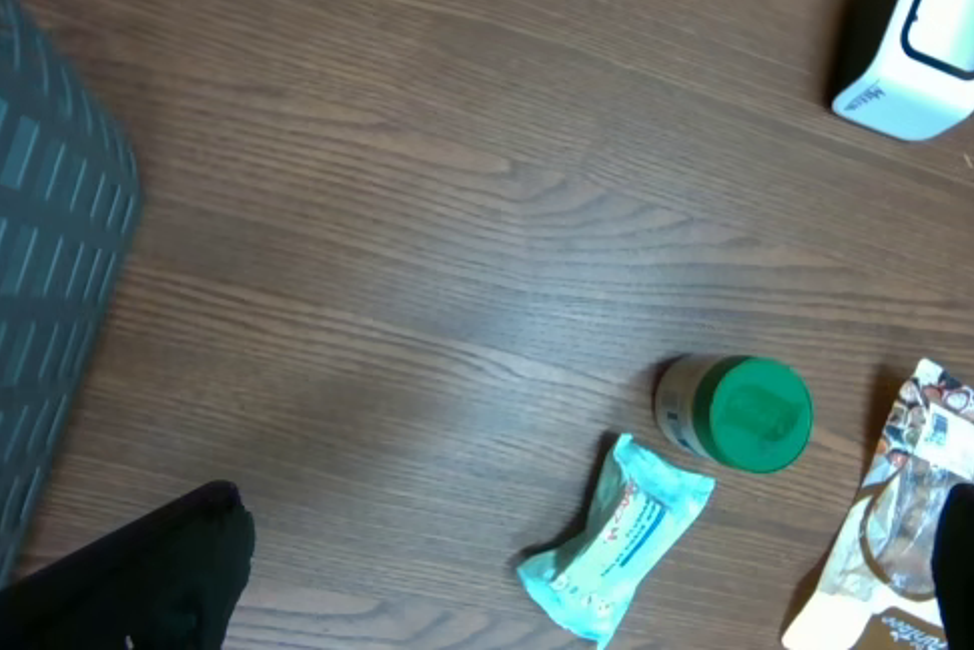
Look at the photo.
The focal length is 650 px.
Q: 300 mm forward along the gripper axis — would that still leave it short of the dark ribbed bin near (33, 199)?
A) No
B) Yes
A: A)
Q: If I wanted my jaws lined up with the dark ribbed bin near (33, 199), how far would I slide sideways?
A) 208 mm left
B) 208 mm right
A: A)
